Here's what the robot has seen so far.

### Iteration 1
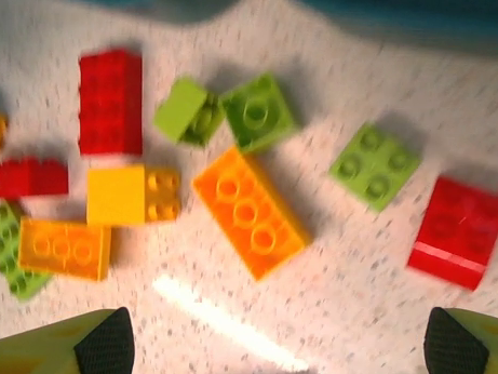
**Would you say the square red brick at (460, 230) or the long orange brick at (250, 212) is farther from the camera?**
the long orange brick

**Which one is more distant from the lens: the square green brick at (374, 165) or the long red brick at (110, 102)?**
the long red brick

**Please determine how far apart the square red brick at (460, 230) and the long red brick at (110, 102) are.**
7.9 inches


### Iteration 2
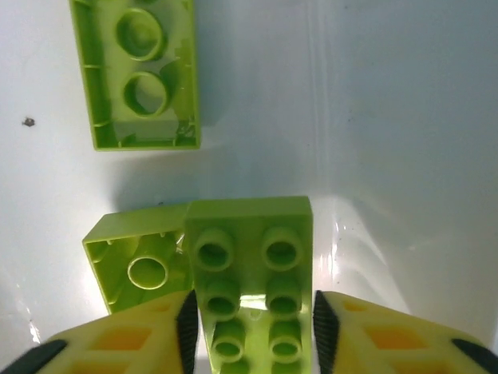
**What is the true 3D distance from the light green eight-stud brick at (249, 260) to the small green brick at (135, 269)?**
1.6 inches

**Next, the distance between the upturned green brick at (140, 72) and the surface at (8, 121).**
2.1 inches


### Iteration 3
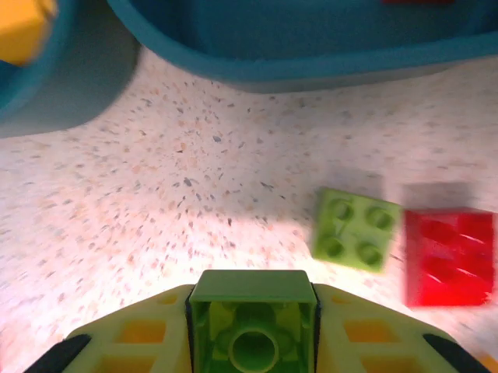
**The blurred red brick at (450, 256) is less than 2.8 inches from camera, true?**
no

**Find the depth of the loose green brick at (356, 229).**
5.1 inches

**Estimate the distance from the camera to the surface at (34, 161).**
6.4 inches


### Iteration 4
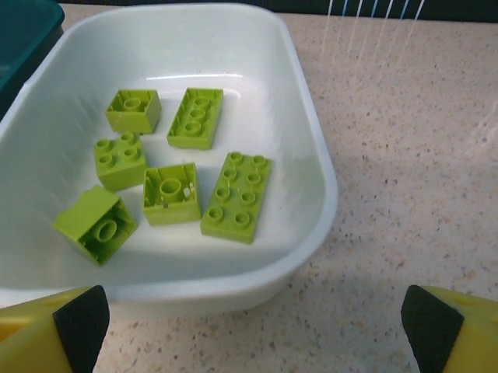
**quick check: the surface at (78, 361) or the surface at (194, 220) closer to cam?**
the surface at (78, 361)

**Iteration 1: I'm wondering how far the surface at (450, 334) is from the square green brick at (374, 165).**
4.7 inches

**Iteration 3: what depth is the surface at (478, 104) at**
5.5 inches

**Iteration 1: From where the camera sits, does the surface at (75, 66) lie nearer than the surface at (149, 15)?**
no

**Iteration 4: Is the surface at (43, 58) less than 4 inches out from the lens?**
no

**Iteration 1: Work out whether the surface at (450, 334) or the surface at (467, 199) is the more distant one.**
the surface at (467, 199)

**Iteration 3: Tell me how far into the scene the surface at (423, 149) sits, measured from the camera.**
5.6 inches

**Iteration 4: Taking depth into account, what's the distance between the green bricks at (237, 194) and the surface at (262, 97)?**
4.5 inches

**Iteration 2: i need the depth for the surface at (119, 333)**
2.7 inches

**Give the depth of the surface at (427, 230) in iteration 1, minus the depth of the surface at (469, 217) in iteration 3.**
2.4 inches

